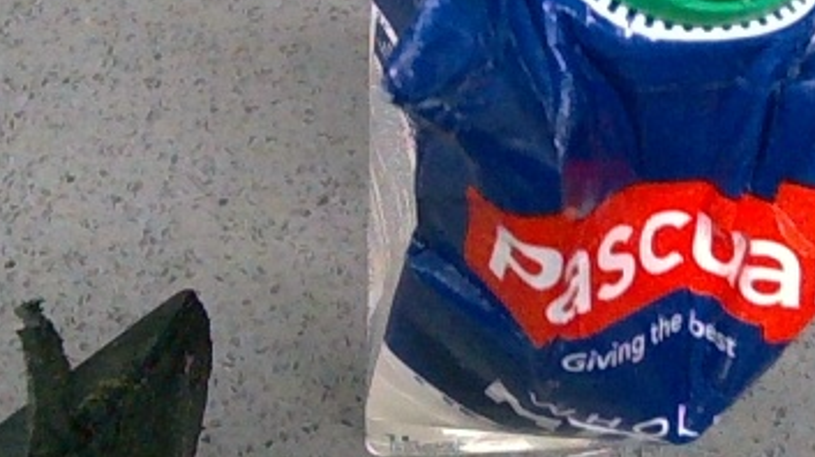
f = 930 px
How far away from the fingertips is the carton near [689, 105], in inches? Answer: 1.1 inches
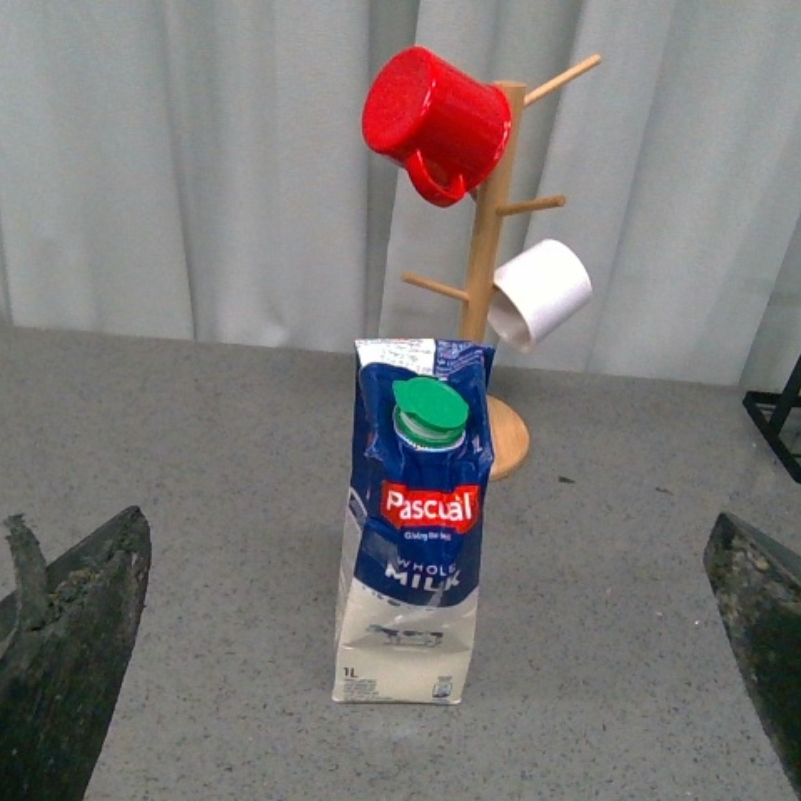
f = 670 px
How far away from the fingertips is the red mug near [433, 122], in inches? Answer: 13.8 inches
